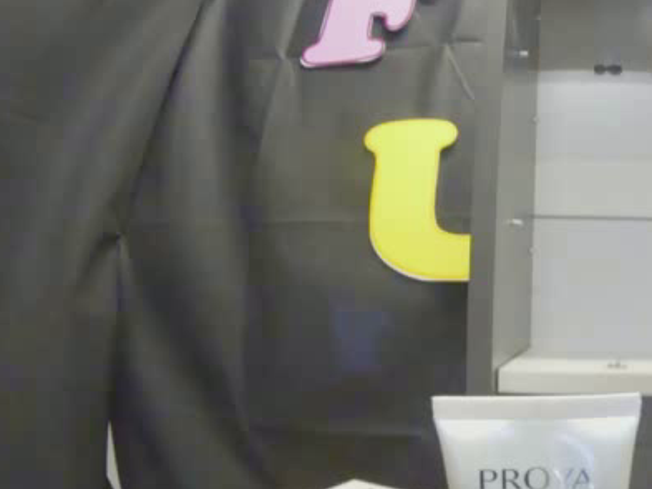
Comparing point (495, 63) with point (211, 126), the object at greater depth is point (211, 126).
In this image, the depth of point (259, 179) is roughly 0.28 m.
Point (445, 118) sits 0.25 m from the camera.
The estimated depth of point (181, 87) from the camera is 0.31 m.
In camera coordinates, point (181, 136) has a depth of 0.30 m.
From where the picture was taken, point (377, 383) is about 0.23 m away.
